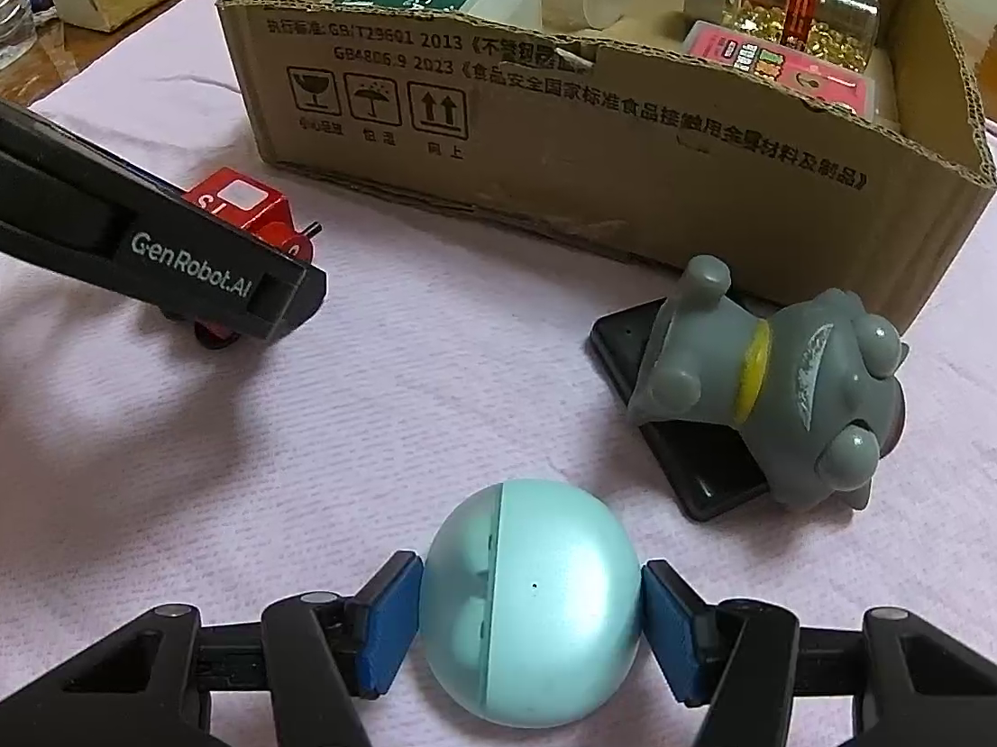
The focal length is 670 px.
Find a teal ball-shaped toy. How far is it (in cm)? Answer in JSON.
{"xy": [534, 614], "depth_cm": 12.6}
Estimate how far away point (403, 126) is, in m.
0.202
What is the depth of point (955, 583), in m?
0.168
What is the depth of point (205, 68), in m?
0.285
